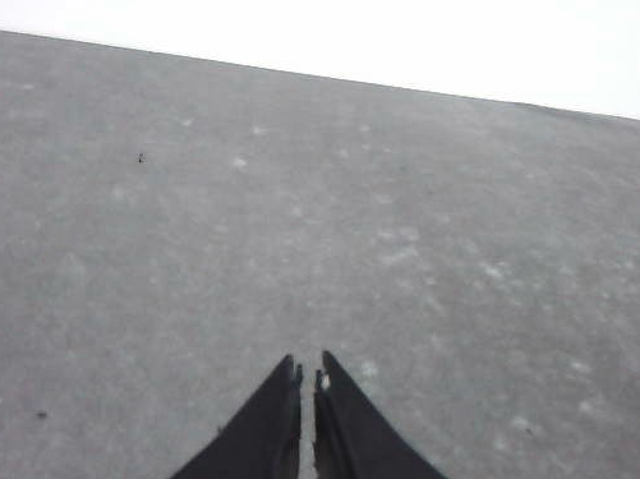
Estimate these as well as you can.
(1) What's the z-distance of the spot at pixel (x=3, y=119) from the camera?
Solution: Looks like 46.3 centimeters.
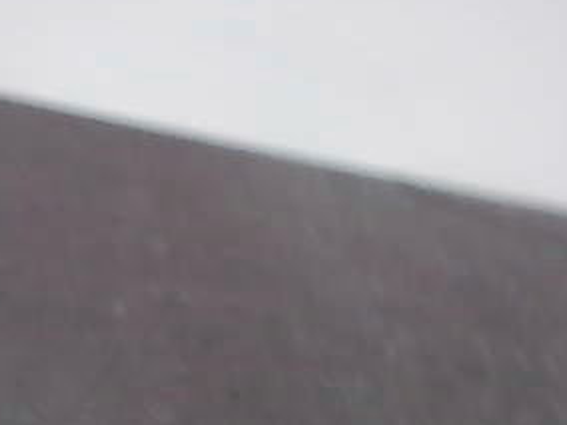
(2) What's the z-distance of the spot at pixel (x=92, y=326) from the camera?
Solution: Looks like 51.7 centimeters.
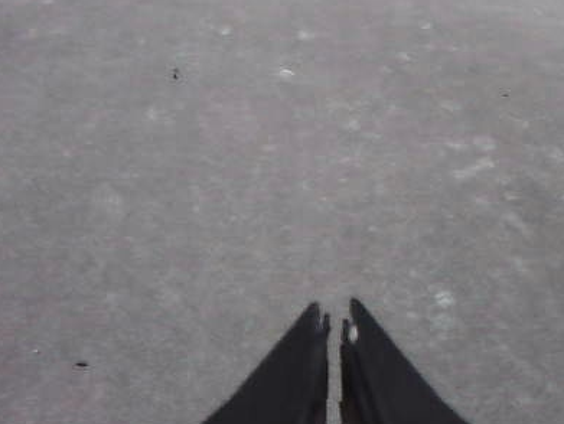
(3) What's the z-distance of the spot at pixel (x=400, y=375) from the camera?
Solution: Looks like 9.7 centimeters.
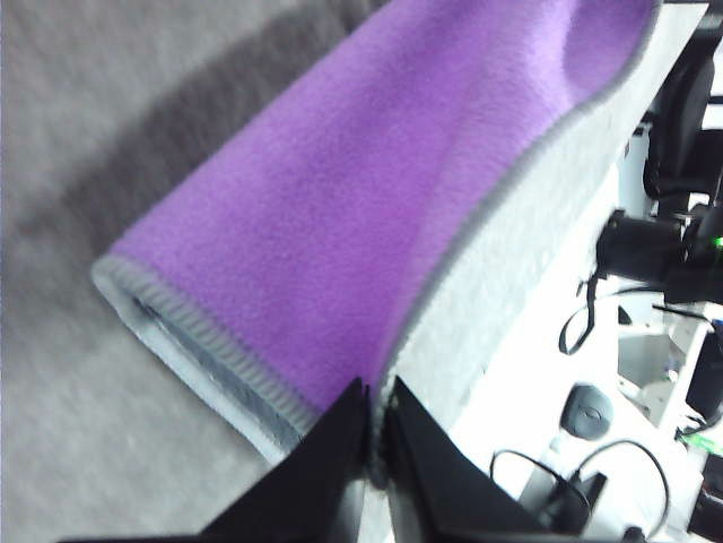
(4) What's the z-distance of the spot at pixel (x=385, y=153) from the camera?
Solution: Looks like 15.9 centimeters.
